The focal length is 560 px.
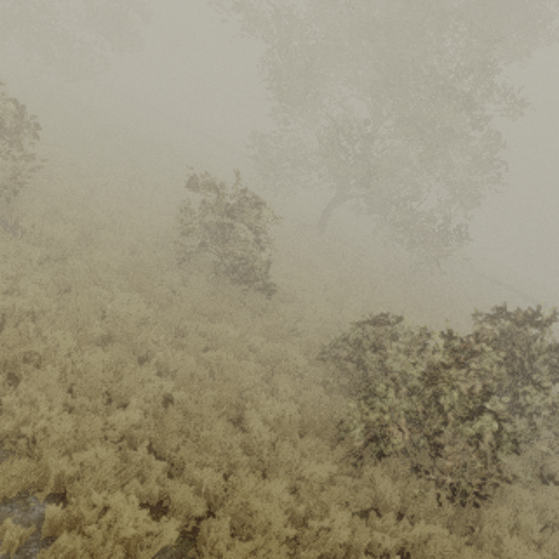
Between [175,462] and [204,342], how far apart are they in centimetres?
362

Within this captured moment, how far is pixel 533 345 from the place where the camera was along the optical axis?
10.4 m

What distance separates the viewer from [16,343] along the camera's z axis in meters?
8.57

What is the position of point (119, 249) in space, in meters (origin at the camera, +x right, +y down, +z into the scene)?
(-3.69, -0.70, 14.20)

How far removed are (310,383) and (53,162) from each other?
45.2 ft

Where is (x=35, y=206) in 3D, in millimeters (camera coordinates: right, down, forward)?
(-5490, -1692, 14089)

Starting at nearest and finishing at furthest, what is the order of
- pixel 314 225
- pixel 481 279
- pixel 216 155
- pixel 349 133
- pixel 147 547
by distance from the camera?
pixel 147 547 < pixel 349 133 < pixel 314 225 < pixel 481 279 < pixel 216 155

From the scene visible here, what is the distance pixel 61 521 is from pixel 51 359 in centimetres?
347

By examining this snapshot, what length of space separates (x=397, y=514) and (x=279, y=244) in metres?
13.4

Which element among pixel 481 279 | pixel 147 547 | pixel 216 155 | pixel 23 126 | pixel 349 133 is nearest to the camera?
pixel 147 547

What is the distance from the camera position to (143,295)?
12.1 m

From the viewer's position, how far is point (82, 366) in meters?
8.26

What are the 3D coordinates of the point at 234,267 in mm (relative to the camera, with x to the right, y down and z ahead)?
(-1090, -326, 15521)

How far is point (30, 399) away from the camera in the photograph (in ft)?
25.3

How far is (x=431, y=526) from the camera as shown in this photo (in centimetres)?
760

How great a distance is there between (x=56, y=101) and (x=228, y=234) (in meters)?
22.4

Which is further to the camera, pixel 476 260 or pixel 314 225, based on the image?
pixel 476 260

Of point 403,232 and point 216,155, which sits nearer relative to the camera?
point 403,232

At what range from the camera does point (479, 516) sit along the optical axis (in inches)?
352

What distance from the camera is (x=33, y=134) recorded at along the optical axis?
1401cm

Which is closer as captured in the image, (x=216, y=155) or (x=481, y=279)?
(x=481, y=279)

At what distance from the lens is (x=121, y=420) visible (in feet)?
25.5

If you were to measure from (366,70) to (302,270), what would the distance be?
15.7m
